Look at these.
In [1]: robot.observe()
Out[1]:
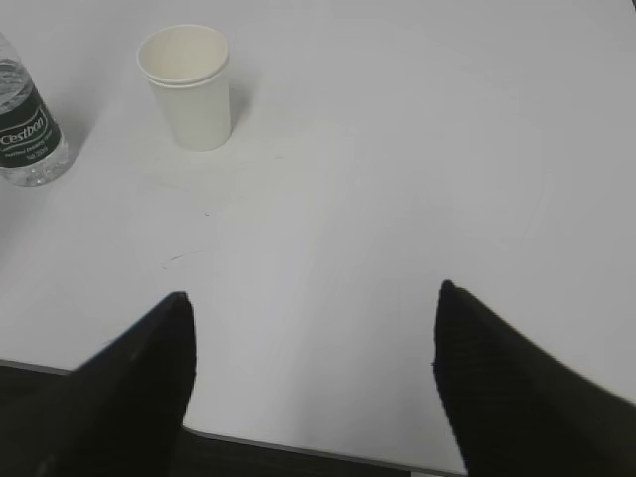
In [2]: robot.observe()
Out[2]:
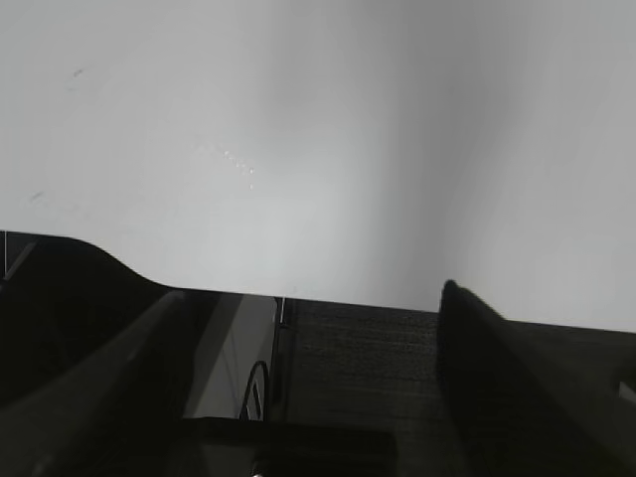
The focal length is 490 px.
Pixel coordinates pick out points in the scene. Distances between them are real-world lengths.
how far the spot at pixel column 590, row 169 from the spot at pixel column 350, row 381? Around 87.1 centimetres
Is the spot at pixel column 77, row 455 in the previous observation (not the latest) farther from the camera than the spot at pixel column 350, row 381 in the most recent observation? No
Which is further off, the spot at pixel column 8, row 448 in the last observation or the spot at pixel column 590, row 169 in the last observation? The spot at pixel column 590, row 169 in the last observation
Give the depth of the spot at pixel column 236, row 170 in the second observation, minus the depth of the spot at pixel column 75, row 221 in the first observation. -12.1 centimetres
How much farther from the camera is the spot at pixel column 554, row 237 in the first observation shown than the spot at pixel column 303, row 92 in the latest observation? 13.0 centimetres
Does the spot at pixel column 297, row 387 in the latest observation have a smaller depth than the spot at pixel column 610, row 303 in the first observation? No
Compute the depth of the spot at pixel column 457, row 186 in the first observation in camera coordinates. Around 42.7 centimetres
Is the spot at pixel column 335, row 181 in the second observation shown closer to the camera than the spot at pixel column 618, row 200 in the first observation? Yes
